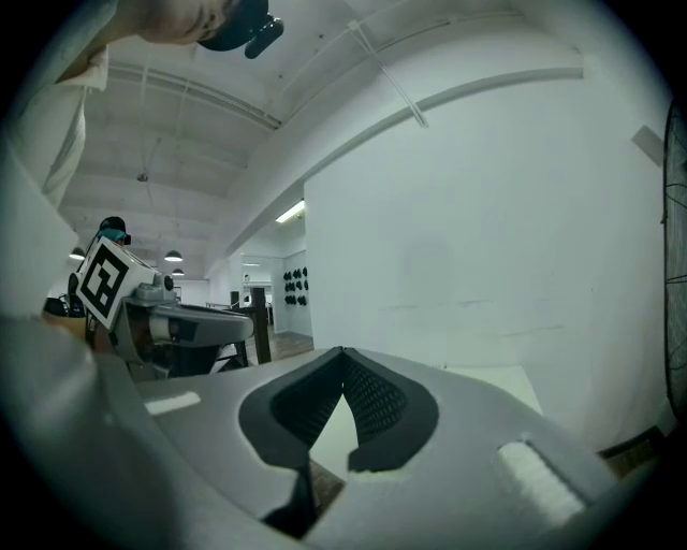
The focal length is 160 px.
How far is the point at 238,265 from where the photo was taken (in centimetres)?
370.9

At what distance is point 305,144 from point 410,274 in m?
1.399

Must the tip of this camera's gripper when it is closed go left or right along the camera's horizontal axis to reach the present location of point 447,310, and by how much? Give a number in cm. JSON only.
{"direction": "right", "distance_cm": 42.9}

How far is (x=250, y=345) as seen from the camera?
2956 millimetres

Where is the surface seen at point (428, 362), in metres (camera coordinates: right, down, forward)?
(0.374, 0.405, 0.623)

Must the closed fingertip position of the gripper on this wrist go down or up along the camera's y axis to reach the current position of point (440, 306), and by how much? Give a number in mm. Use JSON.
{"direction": "down", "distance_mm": 93}

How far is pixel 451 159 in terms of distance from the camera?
57.3cm

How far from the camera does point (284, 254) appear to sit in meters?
4.516

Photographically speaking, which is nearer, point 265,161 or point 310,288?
point 310,288

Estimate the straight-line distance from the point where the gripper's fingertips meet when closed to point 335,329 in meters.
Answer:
0.924

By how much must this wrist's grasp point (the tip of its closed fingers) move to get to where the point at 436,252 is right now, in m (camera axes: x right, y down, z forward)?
(0.396, -0.134, 0.529)

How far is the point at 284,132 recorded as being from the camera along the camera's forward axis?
1.497 metres

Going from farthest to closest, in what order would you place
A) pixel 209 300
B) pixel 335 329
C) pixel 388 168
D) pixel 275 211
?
pixel 209 300 > pixel 275 211 > pixel 335 329 > pixel 388 168

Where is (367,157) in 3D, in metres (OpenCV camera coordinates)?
(0.137, -0.694, 0.860)

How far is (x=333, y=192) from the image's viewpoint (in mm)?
1026

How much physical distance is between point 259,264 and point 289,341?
237.0 centimetres

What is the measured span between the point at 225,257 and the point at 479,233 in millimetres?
4300

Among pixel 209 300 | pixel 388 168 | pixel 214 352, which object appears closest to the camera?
pixel 214 352

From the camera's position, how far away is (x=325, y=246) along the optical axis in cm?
105.3

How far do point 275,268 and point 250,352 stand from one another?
2.583m

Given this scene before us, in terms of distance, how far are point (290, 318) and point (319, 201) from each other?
4095mm

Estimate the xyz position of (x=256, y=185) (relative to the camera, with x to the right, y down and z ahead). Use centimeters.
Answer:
(-119.0, -116.1, 186.6)

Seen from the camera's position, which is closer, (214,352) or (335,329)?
(214,352)

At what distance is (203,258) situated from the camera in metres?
5.217

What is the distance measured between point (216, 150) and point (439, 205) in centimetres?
332.3

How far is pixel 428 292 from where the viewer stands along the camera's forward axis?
25.65 inches

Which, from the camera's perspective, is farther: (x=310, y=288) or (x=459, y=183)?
(x=310, y=288)
